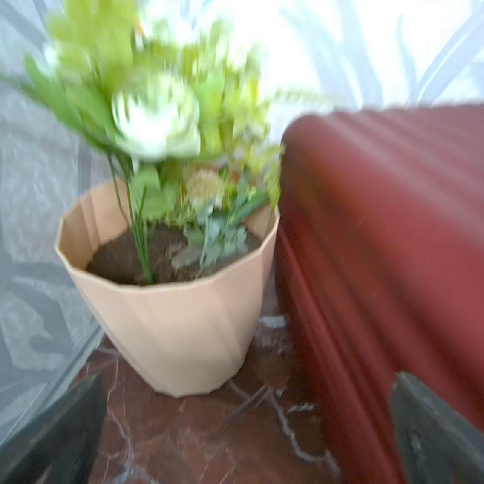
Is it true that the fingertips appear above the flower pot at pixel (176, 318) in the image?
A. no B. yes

A. no

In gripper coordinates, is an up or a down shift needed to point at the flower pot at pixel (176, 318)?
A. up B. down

B. down

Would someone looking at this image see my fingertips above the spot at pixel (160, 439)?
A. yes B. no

A. yes

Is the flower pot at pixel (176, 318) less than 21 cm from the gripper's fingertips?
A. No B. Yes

B. Yes

